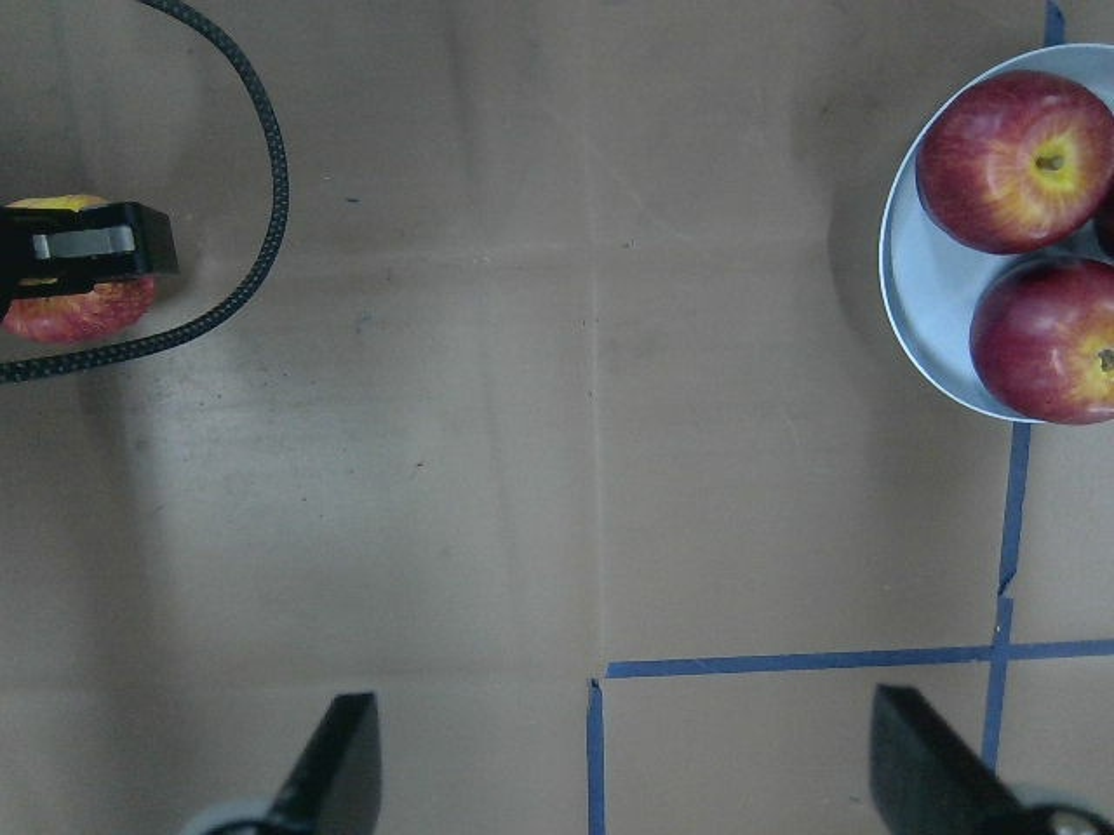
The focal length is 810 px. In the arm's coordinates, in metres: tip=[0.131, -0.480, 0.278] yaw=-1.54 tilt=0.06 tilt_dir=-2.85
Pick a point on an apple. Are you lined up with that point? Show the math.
Apple: pixel (1015, 160)
Going straight down, the gripper lands at: (578, 445)
Offset right in the picture ≈ 0.181 m
Offset up in the picture ≈ 0.130 m
Picture right, in the arm's axes = (cos(yaw), sin(yaw)) = (cos(-1.54), sin(-1.54)) = (0.031, -1.000)
Picture up, in the arm's axes = (-sin(yaw), cos(yaw)) = (1.000, 0.031)
Move = offset right × picture right + offset up × picture up = 0.181 × (0.031, -1.000) + 0.130 × (1.000, 0.031) = (0.136, -0.177) m
Target = tip + move = (0.131, -0.480) + (0.136, -0.177) = (0.267, -0.657) m
Distance to move = √(0.136² + (-0.177)²) = 0.223 m
Lined up (within 0.02 m)? 0.223 ≥ 0.02, so no
